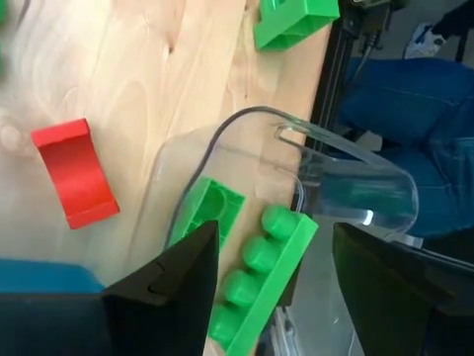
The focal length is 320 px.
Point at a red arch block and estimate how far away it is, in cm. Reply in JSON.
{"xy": [73, 172], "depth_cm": 18.9}
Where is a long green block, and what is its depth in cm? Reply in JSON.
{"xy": [261, 282], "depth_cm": 26.1}
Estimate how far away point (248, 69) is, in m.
0.26
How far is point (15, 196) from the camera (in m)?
0.20
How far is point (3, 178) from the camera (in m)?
0.19
